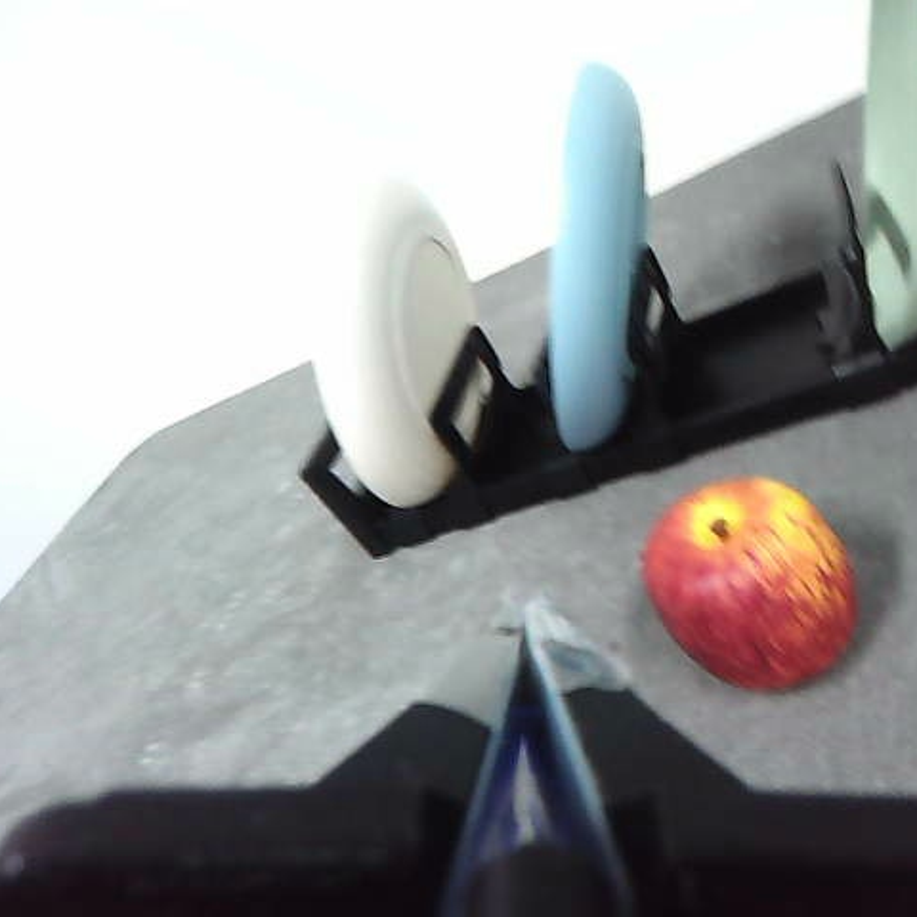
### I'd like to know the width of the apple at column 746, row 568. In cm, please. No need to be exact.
7

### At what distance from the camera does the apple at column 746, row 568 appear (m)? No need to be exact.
0.29

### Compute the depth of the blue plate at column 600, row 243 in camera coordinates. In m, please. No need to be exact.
0.36

